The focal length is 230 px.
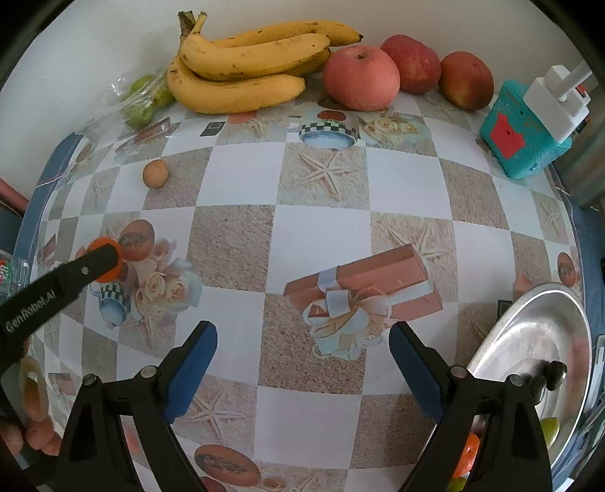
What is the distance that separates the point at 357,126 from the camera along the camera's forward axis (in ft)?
0.587

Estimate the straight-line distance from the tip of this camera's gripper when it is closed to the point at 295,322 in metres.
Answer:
0.013

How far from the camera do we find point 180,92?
178mm

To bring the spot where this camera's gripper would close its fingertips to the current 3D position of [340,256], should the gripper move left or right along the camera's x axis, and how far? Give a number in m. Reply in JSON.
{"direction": "right", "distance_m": 0.024}

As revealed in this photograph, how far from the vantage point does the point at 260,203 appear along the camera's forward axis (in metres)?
0.164

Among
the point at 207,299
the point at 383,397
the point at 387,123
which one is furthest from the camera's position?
the point at 387,123

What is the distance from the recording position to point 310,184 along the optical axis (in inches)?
6.48

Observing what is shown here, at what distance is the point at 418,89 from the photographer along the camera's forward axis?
0.181 meters

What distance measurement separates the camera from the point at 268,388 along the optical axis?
0.132m

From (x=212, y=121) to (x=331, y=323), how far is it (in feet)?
0.734

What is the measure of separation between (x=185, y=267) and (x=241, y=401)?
0.341 ft

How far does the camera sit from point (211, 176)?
17.5cm

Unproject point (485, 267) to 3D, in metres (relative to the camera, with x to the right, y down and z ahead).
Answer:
(0.141, 0.005, 0.136)

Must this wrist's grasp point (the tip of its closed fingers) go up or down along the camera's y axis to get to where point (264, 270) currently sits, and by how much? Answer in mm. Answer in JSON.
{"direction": "up", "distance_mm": 30}

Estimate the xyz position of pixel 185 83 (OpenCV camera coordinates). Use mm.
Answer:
(-126, -192, 174)

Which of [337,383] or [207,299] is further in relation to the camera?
[207,299]

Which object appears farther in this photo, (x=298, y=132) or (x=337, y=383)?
(x=298, y=132)

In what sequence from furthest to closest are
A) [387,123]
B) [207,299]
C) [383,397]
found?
[387,123]
[207,299]
[383,397]

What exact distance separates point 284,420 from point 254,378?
0.115 feet

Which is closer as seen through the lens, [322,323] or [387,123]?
[322,323]

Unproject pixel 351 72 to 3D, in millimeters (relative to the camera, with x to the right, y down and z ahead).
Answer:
(42, -158, 145)

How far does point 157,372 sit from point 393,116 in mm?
259

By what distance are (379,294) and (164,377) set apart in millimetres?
126

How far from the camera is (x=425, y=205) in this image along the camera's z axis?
153 mm

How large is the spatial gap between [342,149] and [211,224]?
4.71 inches

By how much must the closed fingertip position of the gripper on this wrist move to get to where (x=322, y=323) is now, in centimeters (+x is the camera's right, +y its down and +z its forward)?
(1.2, 0.2, 1.0)

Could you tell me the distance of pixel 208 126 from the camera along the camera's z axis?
19.6 centimetres
